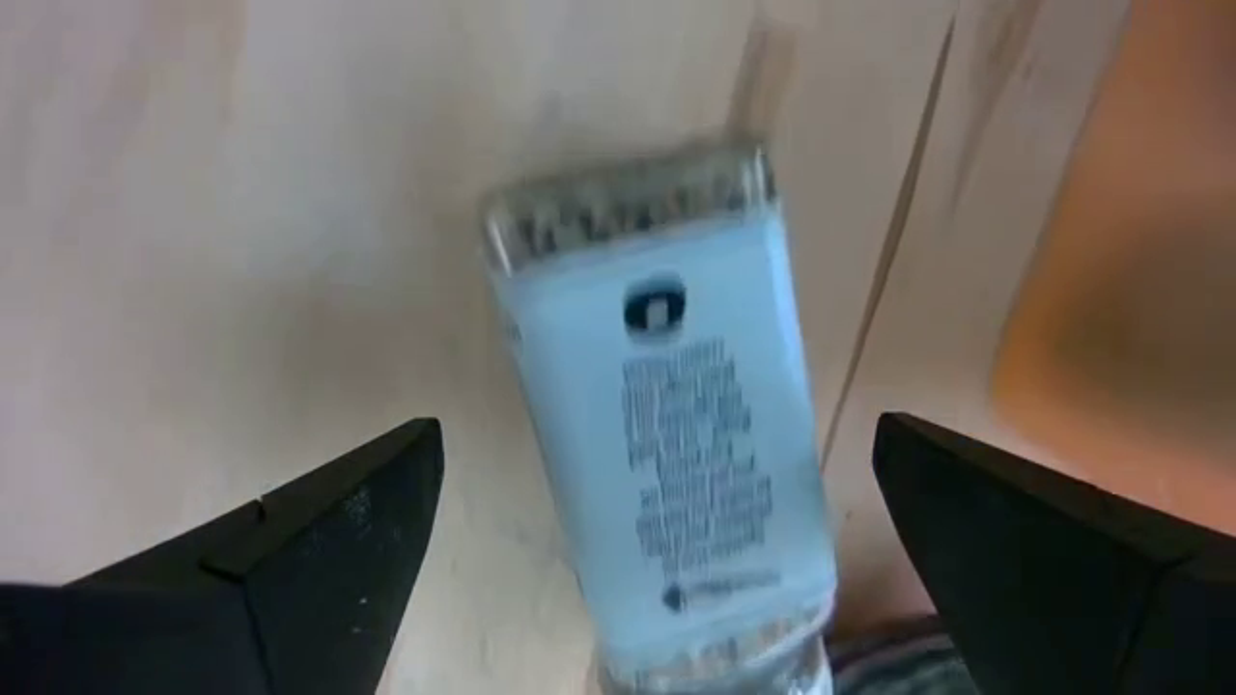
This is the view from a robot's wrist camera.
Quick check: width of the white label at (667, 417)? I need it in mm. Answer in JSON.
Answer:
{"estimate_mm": 41}
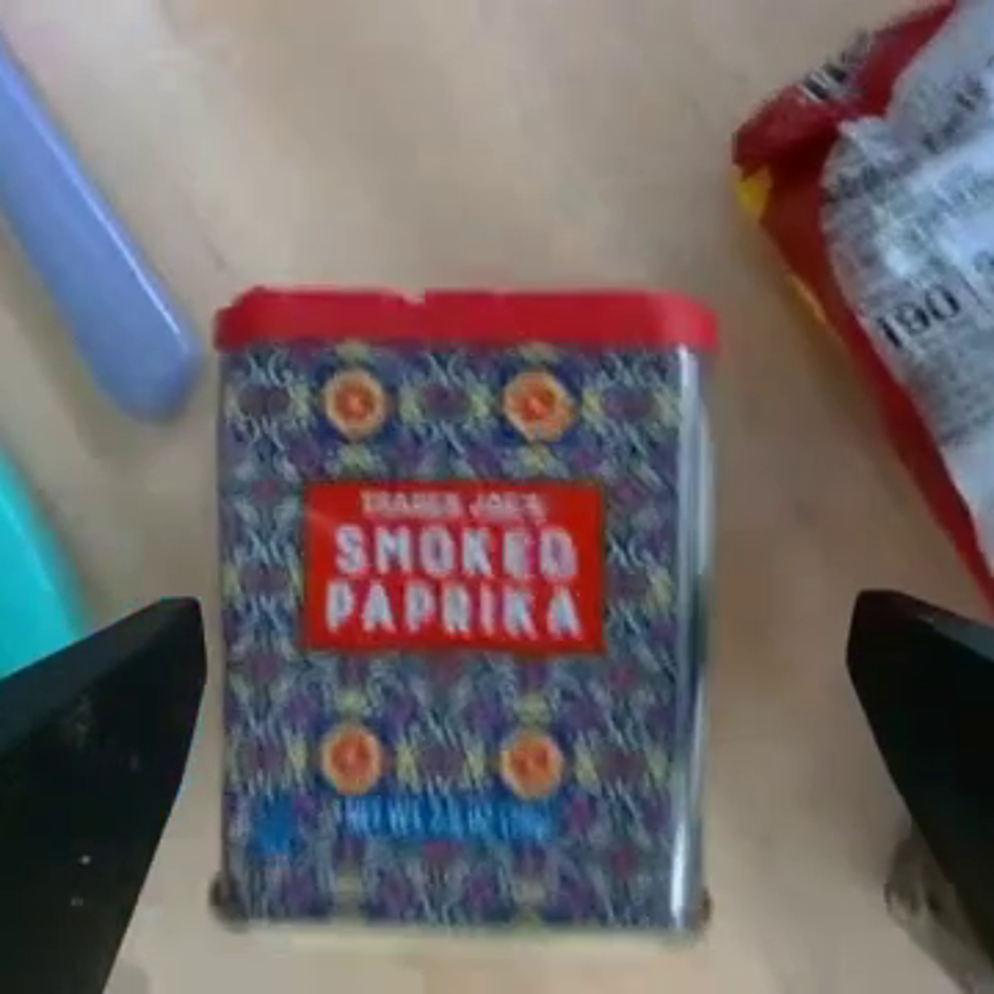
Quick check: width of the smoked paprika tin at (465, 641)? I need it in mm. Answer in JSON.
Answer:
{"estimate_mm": 60}
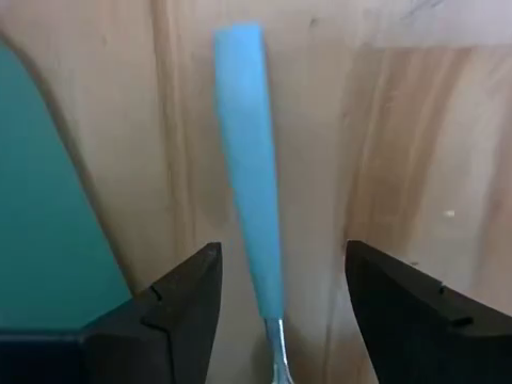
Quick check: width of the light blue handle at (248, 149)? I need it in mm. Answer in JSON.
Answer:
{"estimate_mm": 13}
